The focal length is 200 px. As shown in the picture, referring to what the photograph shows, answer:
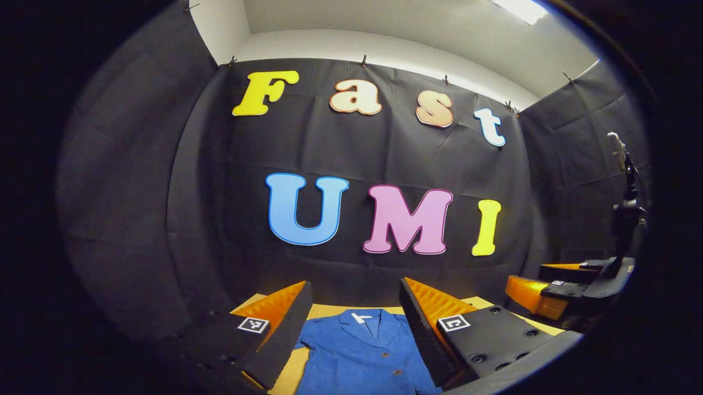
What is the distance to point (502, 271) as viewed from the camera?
2.599ft

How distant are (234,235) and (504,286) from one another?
146.0 cm

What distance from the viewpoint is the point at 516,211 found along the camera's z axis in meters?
0.801

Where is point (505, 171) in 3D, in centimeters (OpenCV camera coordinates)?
(80.3, -15.3, 80.5)

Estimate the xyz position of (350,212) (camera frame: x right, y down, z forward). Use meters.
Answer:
(-0.005, 0.065, 0.777)

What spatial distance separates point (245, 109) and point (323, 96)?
1.255 feet

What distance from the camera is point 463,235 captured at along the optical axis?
78.6cm

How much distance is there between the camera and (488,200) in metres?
0.794

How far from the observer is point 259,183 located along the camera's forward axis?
76.9 centimetres

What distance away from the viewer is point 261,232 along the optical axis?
76.6 cm

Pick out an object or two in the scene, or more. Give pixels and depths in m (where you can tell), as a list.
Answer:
- pale wooden bench [291,377]
- collar [353,324]: 0.599 m

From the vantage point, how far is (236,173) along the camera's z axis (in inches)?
30.21

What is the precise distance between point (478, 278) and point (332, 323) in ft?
2.443

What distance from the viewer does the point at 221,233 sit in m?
0.761

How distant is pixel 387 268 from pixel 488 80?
1515 mm
